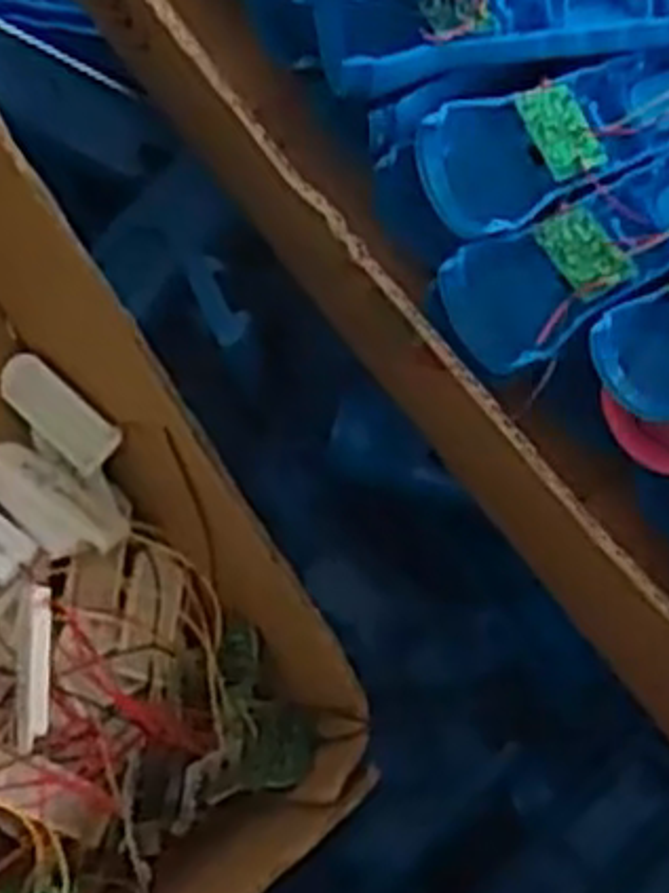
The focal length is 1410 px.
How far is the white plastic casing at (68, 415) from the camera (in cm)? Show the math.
Endpoints: (4, 364), (108, 459)
Real span ≈ 5.5 cm
Span in pixels = sqrt((108 - 4)^2 + (459 - 364)^2) = 141 px
Depth = focal length * real span / span in pixels = 1410 * 5.5 / 141 = 55.0 cm
